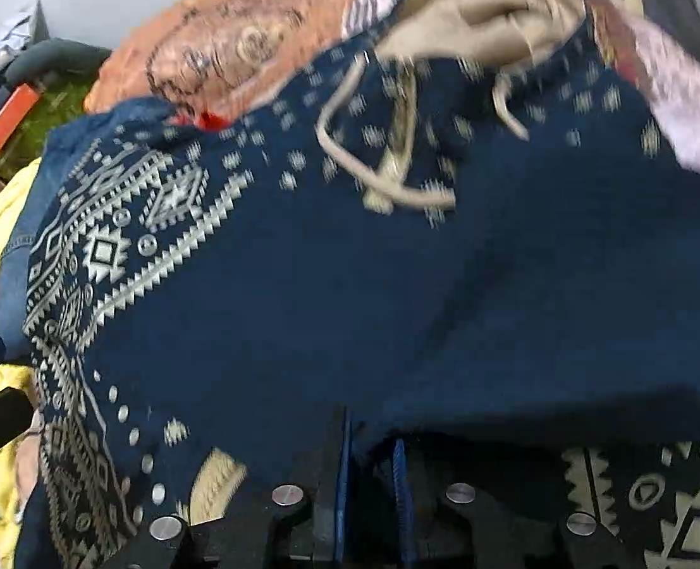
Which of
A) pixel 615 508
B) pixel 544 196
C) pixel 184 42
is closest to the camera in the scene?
pixel 615 508

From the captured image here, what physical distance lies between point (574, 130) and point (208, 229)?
0.607 feet

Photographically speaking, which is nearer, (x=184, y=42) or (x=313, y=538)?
(x=313, y=538)

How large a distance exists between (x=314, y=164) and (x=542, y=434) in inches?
6.84

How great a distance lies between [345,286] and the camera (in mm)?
166

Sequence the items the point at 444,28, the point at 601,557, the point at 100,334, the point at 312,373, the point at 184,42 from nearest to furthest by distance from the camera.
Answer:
the point at 601,557 < the point at 312,373 < the point at 100,334 < the point at 444,28 < the point at 184,42

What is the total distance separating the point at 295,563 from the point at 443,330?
0.295ft

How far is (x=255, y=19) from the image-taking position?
1.397 ft

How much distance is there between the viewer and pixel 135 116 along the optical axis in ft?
0.90

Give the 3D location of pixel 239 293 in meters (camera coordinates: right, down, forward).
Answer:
(-0.052, 0.003, 0.179)

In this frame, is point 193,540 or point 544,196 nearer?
point 193,540

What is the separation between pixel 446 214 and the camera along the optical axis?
0.17 metres

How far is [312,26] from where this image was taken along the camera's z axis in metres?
0.36

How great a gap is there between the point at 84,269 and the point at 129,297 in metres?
0.04

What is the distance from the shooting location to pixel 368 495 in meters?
0.10

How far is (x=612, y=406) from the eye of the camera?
7.9 cm

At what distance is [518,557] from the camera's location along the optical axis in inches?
2.03

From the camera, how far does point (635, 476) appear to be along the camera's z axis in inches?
2.91

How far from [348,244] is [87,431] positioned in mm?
196

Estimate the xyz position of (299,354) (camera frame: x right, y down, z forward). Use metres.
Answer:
(-0.020, 0.028, 0.154)

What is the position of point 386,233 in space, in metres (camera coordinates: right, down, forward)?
(0.016, -0.023, 0.173)

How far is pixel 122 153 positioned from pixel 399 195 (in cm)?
20.0

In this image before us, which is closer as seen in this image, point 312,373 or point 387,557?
point 387,557
